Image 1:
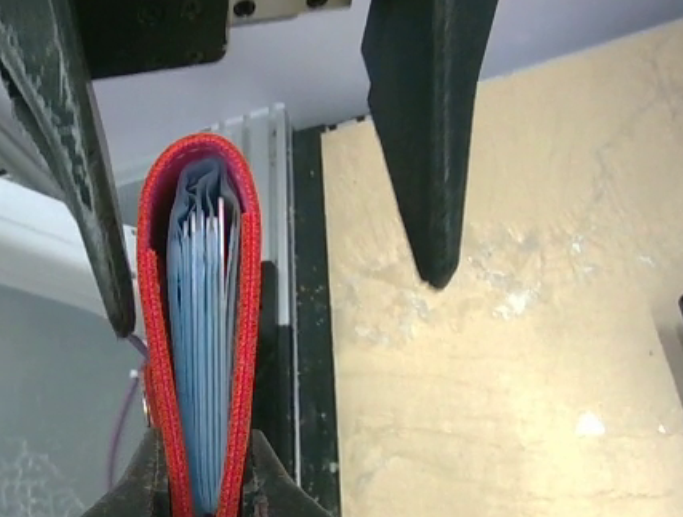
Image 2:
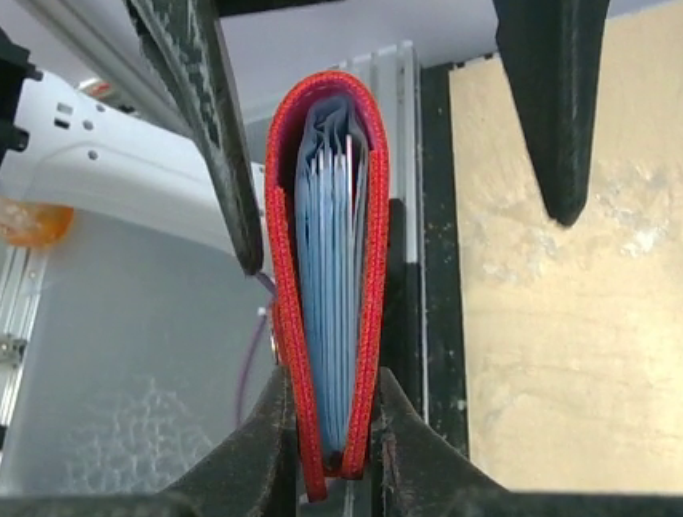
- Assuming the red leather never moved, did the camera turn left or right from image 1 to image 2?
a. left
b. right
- a.
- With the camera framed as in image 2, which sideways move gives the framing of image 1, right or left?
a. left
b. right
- b.
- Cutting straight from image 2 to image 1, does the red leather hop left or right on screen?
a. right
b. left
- b.
